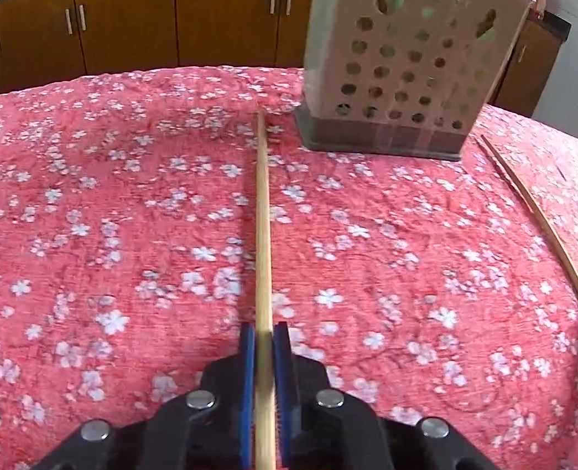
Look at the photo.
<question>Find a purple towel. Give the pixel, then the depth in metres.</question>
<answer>I can't spot any purple towel.</answer>
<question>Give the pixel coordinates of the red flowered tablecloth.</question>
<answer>(42,249)</answer>
